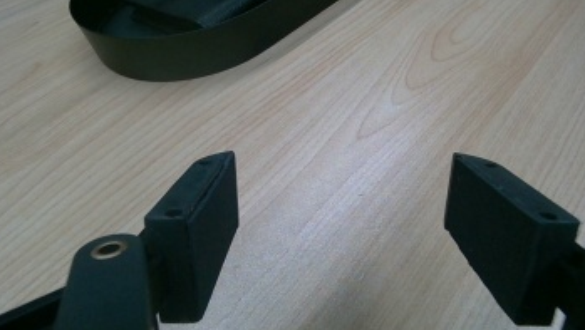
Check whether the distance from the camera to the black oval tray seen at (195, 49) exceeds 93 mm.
yes
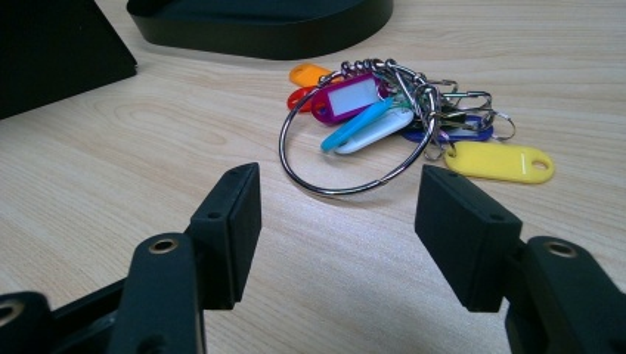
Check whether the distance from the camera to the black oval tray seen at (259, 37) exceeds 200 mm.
yes
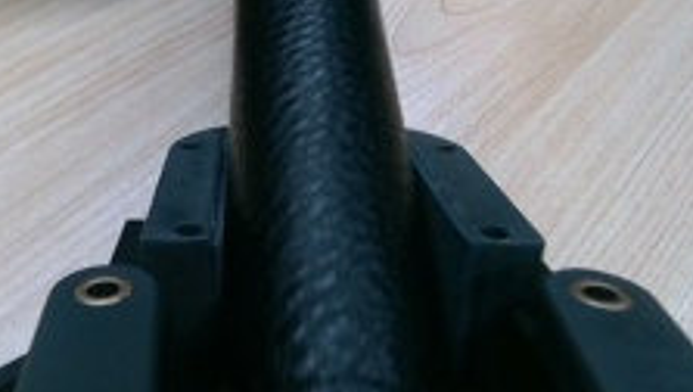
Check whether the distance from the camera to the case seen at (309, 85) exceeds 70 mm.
yes
